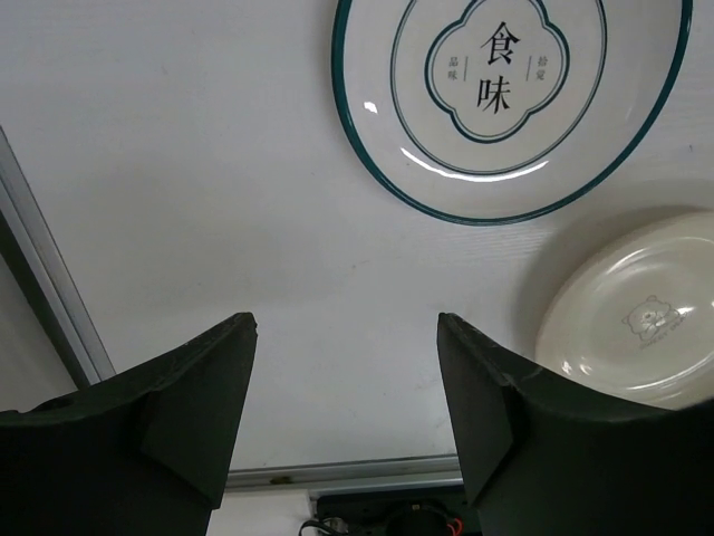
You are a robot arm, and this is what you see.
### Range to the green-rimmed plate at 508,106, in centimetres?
25.0 cm

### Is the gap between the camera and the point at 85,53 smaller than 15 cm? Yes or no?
no

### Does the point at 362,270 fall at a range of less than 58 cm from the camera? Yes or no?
yes

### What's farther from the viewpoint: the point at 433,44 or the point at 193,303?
the point at 193,303

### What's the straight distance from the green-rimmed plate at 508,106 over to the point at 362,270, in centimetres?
13.7 cm

